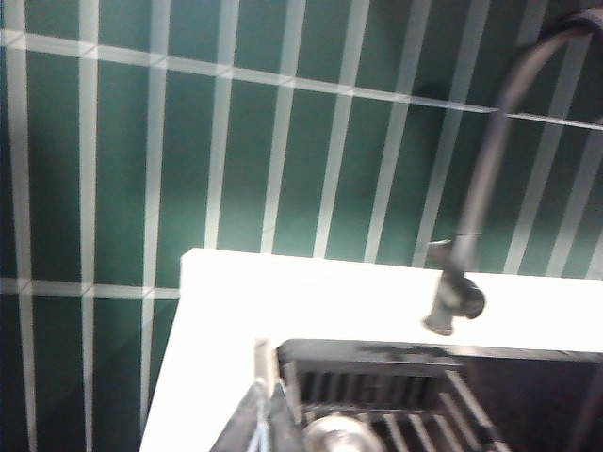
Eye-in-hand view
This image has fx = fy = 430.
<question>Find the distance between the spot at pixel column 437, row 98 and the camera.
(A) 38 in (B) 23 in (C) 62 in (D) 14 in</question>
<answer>B</answer>
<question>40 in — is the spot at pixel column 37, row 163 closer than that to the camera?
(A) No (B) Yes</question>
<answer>B</answer>
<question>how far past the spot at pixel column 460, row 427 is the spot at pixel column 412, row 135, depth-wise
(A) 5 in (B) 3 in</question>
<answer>A</answer>
